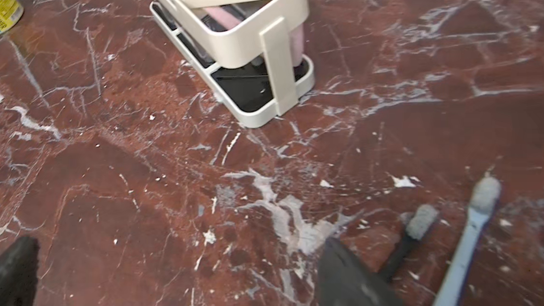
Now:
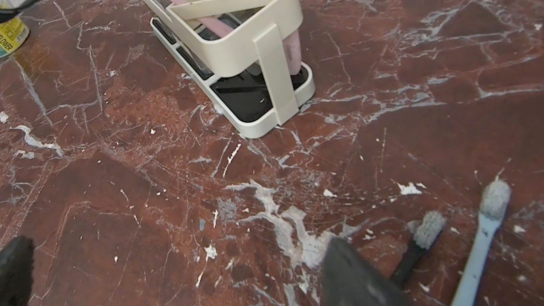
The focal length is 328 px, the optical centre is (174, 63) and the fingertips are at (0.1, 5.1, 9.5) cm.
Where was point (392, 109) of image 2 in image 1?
[389, 104]
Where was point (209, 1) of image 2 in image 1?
out of view
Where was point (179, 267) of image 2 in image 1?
[178, 251]
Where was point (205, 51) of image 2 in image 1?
[211, 42]
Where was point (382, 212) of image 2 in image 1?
[376, 203]
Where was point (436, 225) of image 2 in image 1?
[428, 217]
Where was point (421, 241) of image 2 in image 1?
[413, 232]
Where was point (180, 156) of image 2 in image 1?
[179, 143]
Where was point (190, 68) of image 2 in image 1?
[191, 55]
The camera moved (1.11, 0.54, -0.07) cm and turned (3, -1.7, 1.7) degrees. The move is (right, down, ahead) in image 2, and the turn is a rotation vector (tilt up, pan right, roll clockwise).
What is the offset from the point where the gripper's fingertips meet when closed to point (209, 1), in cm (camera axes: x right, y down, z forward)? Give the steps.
Same point in image 1: out of view, so can't triangulate
Depth: about 25.4 cm
Right of the camera: about 2.8 cm
Down from the camera: about -4.5 cm
Offset = (right, down, depth) - fingertips = (2.8, -4.5, 25.4) - (0.1, 5.1, 9.5) = (2.7, -9.6, 15.9) cm
Would the fingertips close on that exact spot? no
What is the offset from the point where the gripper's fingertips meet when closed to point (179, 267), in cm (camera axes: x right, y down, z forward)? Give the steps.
Same point in image 1: (178, 251)
Lens distortion: small
With the camera's turn undone = (178, 251) rotated by (-3, 1.7, -1.7) degrees = (194, 274)
Parallax in x = 194 - 179 = 15 px
Pixels from centre = 194 - 174 = 20 px
Depth = (focal length * move right - pixels from centre * move ahead) / parallax = (328 * 1.11 - 20 * (-0.07)) / 15 = (364.08 - (-1.4)) / 15 = 365.48 / 15 = 24.4 cm
Right of the camera: about 0.4 cm
Down from the camera: about 14.2 cm
Offset = (right, down, depth) - fingertips = (0.4, 14.2, 24.4) - (0.1, 5.1, 9.5) = (0.3, 9.1, 14.9) cm
Would the fingertips close on that exact spot? no
